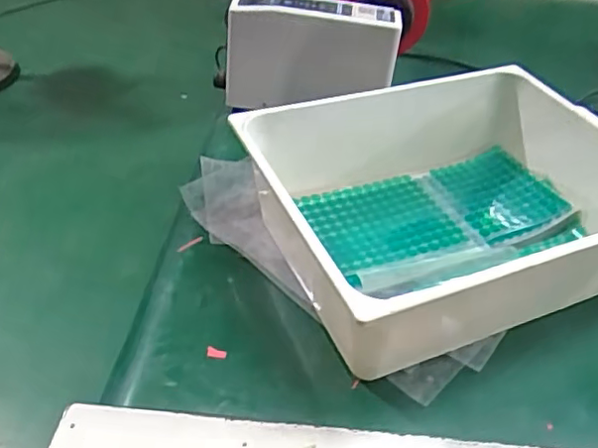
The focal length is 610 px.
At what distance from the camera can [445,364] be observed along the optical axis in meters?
0.521

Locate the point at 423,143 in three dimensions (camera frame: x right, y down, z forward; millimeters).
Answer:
(148, -96, 711)

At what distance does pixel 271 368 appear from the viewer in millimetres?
521

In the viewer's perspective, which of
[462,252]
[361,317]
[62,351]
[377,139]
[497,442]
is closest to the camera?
[361,317]

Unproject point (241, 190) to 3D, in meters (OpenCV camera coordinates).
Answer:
(-0.063, -0.037, 0.674)

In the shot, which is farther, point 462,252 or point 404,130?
point 404,130

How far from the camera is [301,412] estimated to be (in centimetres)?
47.9

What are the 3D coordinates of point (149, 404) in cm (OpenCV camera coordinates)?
(-11.6, 14.1, 47.9)

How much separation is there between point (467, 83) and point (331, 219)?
0.796ft

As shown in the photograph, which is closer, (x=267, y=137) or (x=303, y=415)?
(x=303, y=415)

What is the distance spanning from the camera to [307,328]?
1.799 ft

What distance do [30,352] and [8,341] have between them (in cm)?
6.3

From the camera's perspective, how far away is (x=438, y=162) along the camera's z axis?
0.732 metres

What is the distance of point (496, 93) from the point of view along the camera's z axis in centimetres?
70.9

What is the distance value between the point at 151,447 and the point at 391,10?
23.38 inches

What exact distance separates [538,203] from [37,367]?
135.8 centimetres

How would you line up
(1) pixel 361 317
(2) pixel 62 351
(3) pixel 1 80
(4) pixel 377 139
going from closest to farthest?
(1) pixel 361 317 < (4) pixel 377 139 < (2) pixel 62 351 < (3) pixel 1 80

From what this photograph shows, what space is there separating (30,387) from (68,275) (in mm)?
305

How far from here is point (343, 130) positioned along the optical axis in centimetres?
66.1

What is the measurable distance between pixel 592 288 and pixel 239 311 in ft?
1.117

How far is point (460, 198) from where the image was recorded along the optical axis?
67.4 cm

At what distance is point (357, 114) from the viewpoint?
66.0 cm

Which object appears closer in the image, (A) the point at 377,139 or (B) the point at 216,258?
(B) the point at 216,258
